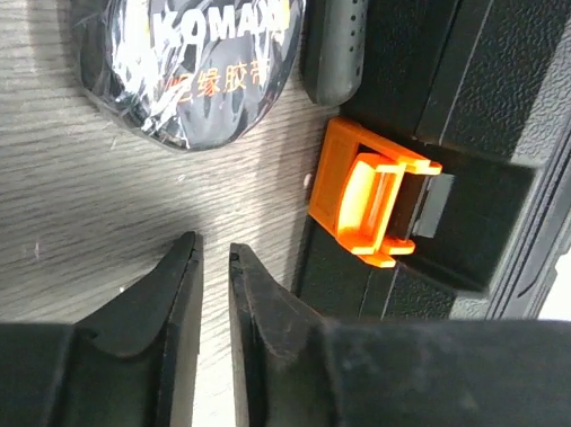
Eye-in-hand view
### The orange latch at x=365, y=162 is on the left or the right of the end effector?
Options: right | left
right

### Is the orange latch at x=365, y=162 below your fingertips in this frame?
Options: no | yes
no

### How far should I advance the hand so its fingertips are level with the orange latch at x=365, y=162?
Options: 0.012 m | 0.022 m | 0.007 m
0.022 m

